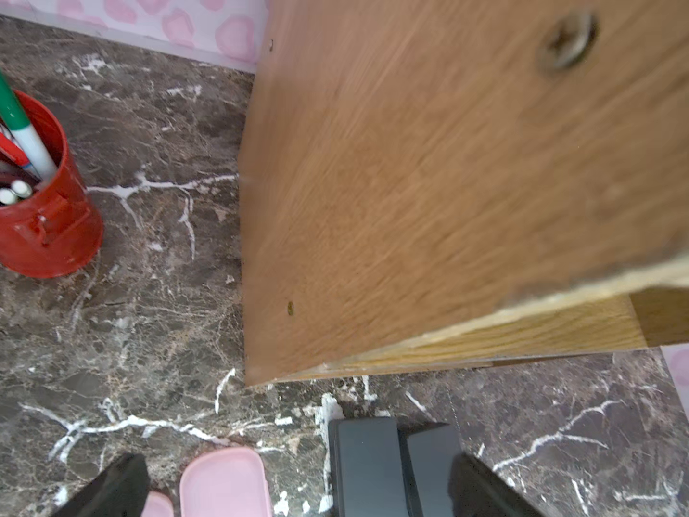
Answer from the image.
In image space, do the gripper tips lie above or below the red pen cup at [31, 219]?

In the image, the gripper tips are below the red pen cup at [31, 219].

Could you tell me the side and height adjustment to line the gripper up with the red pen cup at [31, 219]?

Approximately 18.2 centimeters left and 2.7 centimeters up.

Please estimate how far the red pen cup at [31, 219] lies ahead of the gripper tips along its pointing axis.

Approx. 15.5 centimeters.

